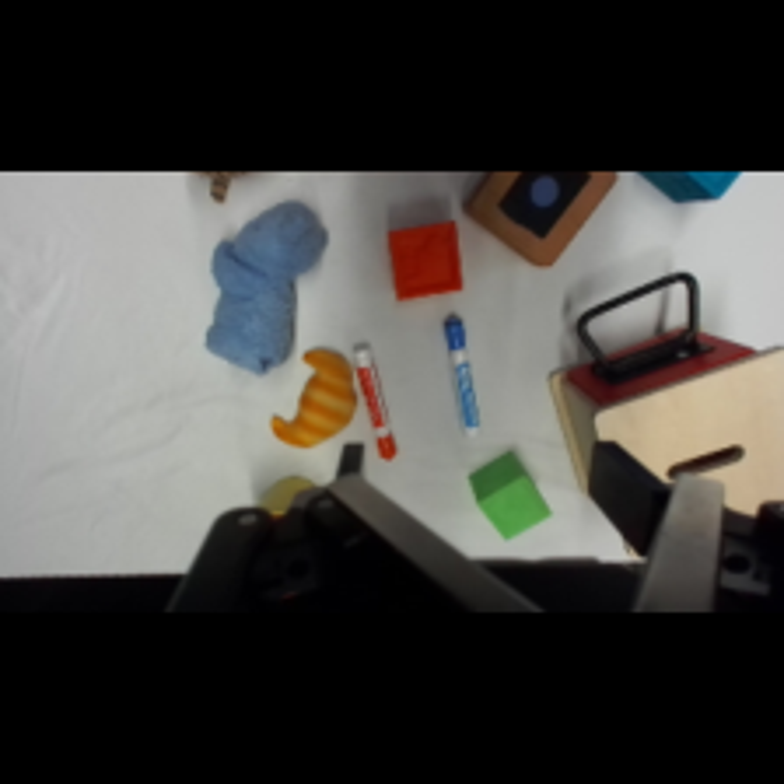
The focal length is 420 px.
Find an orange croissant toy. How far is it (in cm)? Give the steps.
Location: (320, 397)
Edge pixels: (298, 445), (343, 358)
Apparent span = sqrt((343 - 298)**2 + (445 - 358)**2) = 98 px
Actual span ~ 10.2 cm
Depth = focal length * actual span / apparent span = 420 * 10.2 / 98 = 43.7 cm
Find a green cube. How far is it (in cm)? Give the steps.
Location: (509, 491)
Edge pixels: (490, 464), (526, 528)
Apparent span = sqrt((526 - 490)**2 + (528 - 464)**2) = 73 px
Actual span ~ 7.5 cm
Depth = focal length * actual span / apparent span = 420 * 7.5 / 73 = 43.2 cm
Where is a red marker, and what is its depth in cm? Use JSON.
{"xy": [376, 400], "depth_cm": 42.8}
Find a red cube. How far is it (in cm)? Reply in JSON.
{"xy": [425, 260], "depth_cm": 34.9}
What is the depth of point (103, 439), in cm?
45.1
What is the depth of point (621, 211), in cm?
38.6
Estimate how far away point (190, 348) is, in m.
0.419
